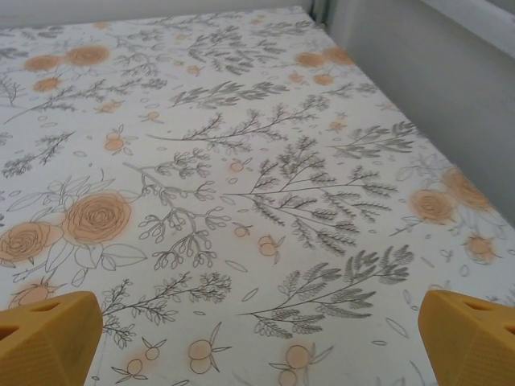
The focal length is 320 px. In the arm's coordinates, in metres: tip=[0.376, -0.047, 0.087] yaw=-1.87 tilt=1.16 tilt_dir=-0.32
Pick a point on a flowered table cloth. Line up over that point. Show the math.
Flowered table cloth: pixel (210, 173)
Where the gripper would land: (253, 364)
Gap right in the picture ≈ -0.032 m
Gap up in the picture ≈ 0.121 m
Picture right, in the arm's axes = (cos(yaw), sin(yaw)) = (cos(-1.87), sin(-1.87)) = (-0.295, -0.956)
Picture up, in the arm's axes = (-sin(yaw), cos(yaw)) = (0.956, -0.295)
Move = gap right × picture right + gap up × picture up = -0.032 × (-0.295, -0.956) + 0.121 × (0.956, -0.295) = (0.125, -0.005) m
Goal = tip + move = (0.376, -0.047) + (0.125, -0.005) = (0.501, -0.052) m
Length of the move = √(0.125² + (-0.005)²) = 0.125 m
Already lined up (within 0.02 m)? 0.125 ≥ 0.02, so no
